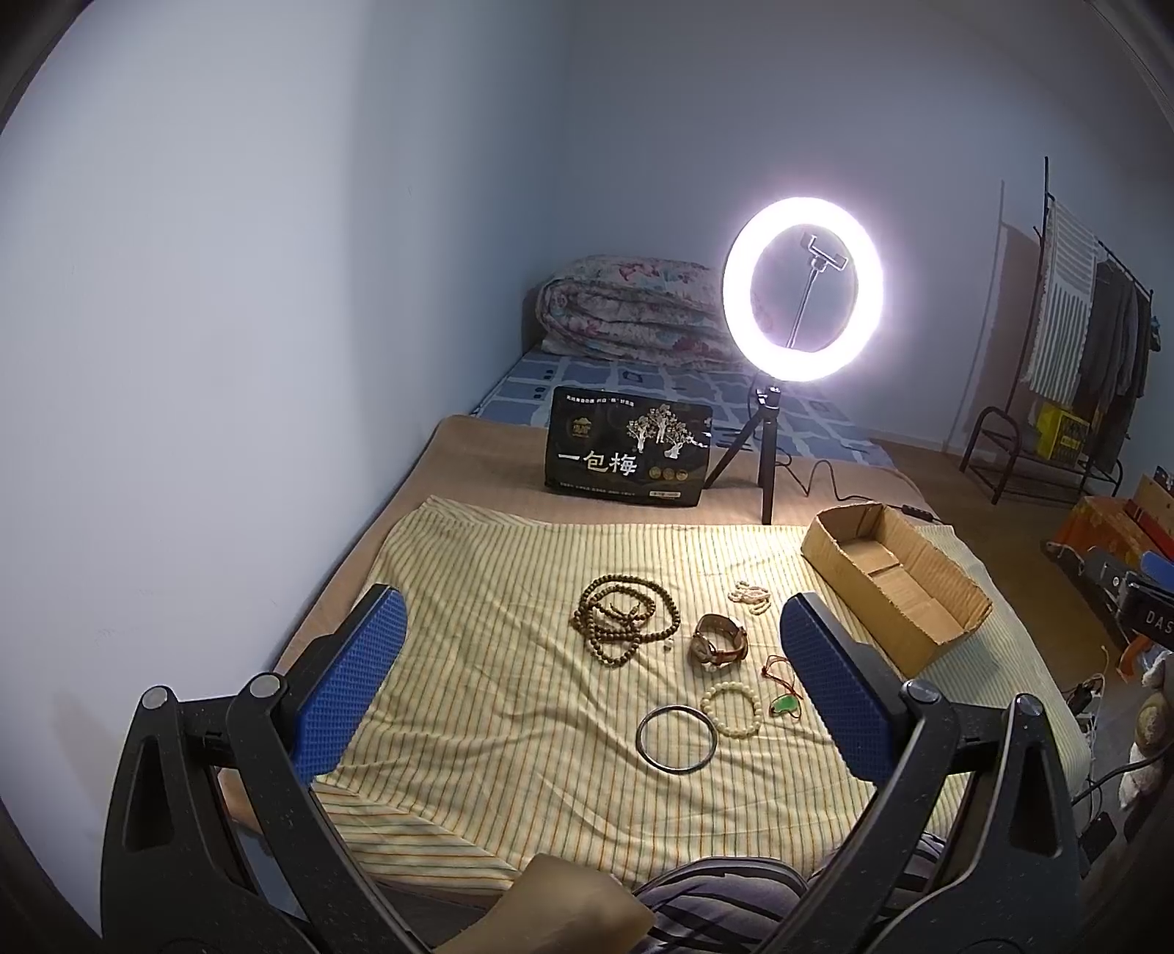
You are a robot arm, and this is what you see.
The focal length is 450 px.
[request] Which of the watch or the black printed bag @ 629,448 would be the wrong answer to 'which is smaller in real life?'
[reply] the black printed bag
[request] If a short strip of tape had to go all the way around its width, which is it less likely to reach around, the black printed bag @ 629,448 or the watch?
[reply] the black printed bag
